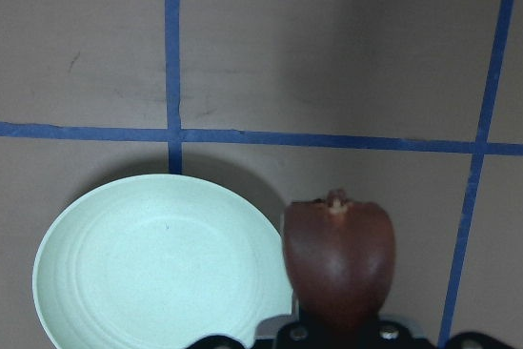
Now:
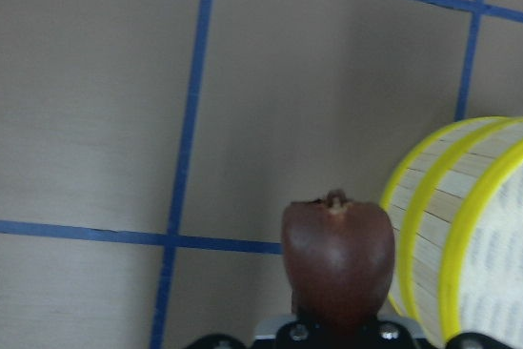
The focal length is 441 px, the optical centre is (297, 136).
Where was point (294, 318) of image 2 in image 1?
on the gripper
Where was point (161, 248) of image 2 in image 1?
[470, 156]
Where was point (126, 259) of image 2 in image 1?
[436, 168]
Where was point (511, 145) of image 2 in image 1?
out of view
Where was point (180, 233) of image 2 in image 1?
[489, 140]
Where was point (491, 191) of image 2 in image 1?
out of view
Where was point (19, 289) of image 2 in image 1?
hidden
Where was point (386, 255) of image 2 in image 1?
on the gripper
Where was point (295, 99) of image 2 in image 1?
out of view
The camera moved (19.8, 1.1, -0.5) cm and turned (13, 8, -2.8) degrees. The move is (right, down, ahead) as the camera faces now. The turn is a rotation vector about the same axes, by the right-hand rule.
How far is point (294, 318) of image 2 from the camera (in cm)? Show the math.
In image 1: it moves with the camera, so can't triangulate
Depth by eye ≈ 12.6 cm
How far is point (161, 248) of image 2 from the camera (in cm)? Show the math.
In image 1: (470, 156)
Lens distortion: small
Without the rotation = (470, 156) rotated by (-13, -8, 2.8) degrees = (404, 263)
Parallax in x = 404 - 161 = 243 px
Pixels from centre = 404 - 297 = 107 px
Depth = (focal length · move right - pixels from centre · move ahead) / parallax = (441 · 19.8 - 107 · (-0.5)) / 243 = (8731.8 - (-53.5)) / 243 = 8785.3 / 243 = 36.2 cm
